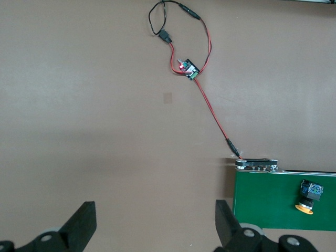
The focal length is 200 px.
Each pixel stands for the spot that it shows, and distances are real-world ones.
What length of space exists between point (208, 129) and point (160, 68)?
0.698ft

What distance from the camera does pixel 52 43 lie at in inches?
21.25

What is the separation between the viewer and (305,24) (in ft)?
1.794

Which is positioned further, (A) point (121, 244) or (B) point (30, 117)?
(A) point (121, 244)

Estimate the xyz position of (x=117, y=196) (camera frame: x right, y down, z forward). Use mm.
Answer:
(-151, 197, 584)

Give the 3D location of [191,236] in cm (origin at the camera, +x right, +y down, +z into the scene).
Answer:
(6.6, 32.2, 60.1)

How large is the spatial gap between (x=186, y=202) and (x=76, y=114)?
1.311ft

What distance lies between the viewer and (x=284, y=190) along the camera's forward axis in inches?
20.50

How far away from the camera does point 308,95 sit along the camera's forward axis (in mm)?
566

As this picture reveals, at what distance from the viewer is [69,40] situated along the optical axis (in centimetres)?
54.0

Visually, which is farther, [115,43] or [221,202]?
[115,43]

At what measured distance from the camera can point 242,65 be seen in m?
0.555

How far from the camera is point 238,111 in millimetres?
567

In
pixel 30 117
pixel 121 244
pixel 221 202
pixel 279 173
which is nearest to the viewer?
pixel 221 202

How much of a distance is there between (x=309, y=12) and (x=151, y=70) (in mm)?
453

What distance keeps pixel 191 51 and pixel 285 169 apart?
43.1 centimetres

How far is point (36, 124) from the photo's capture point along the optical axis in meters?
0.560

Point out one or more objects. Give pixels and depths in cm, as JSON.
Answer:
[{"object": "yellow-capped button", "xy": [310, 196], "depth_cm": 51.3}]
